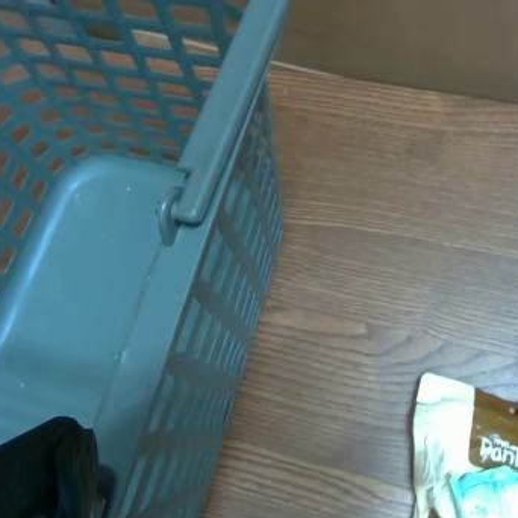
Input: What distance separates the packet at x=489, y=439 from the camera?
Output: Around 14.6 inches
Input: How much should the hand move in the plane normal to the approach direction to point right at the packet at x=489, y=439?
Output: Right by 5.0 inches and down by 8.0 inches
